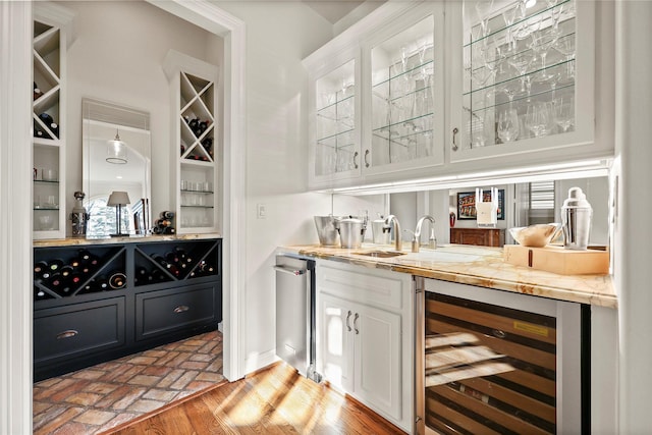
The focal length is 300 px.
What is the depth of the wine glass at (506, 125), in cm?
145.1
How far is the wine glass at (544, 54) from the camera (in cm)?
135.1
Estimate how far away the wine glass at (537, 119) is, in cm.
134.8
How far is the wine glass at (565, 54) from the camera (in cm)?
126.0
